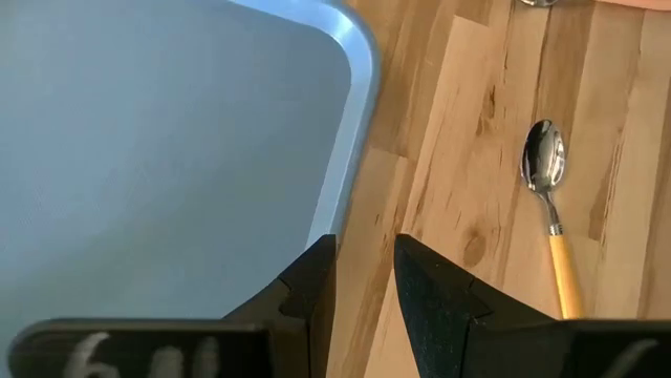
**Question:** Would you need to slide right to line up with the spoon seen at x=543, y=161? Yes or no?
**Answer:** yes

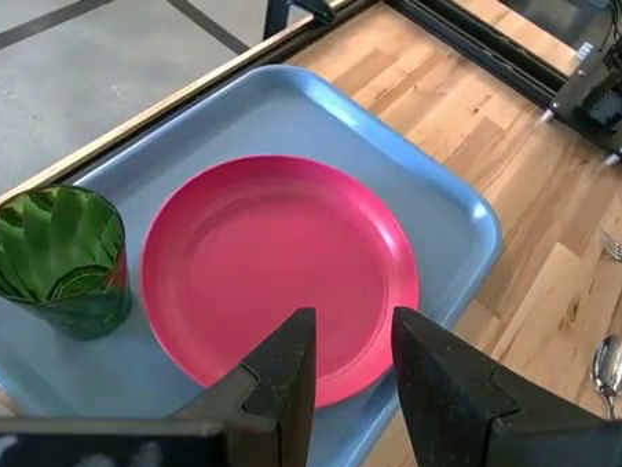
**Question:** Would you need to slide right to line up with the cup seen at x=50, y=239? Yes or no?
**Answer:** no

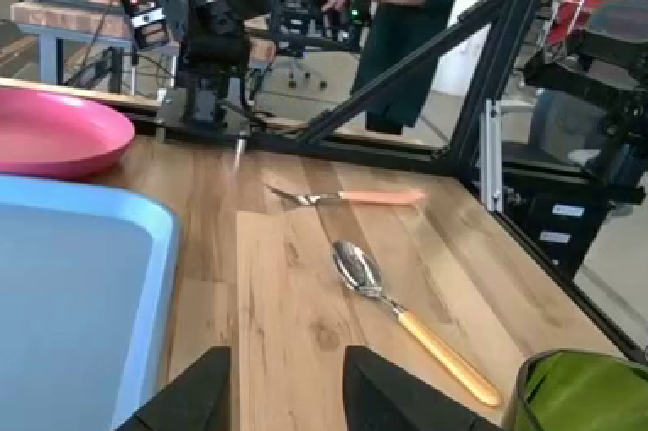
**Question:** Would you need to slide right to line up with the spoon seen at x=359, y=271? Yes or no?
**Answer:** yes

